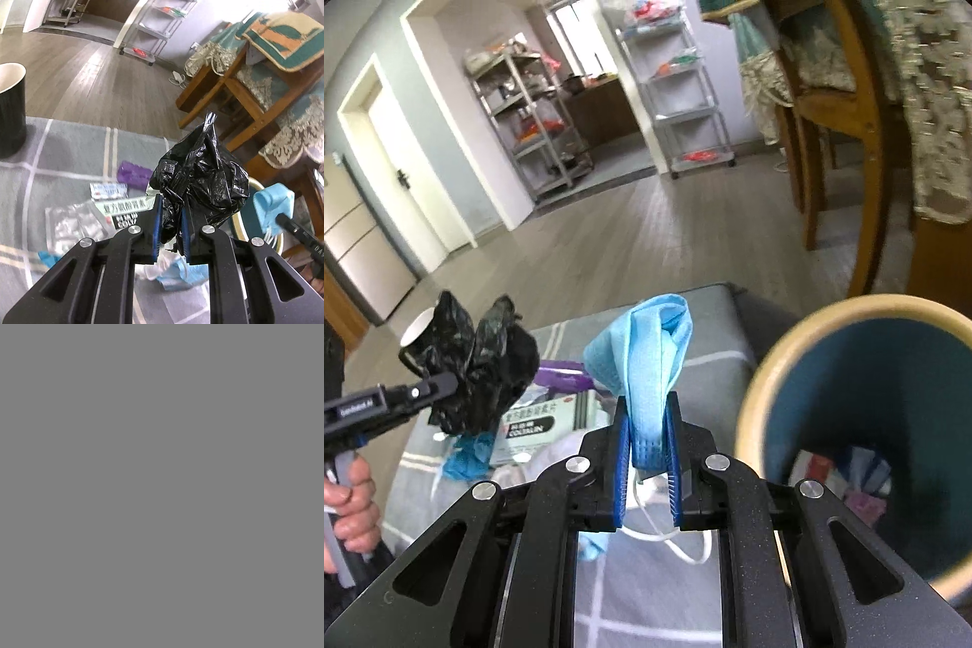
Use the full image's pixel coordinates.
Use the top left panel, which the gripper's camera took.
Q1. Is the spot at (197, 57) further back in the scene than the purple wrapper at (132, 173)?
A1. Yes.

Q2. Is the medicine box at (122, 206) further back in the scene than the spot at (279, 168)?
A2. No.

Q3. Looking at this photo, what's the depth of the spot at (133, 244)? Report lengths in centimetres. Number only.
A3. 7.1

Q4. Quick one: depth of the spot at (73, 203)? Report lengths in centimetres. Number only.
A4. 18.5

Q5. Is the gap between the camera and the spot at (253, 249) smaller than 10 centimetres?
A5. Yes.

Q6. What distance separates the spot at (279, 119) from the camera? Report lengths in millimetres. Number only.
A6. 457

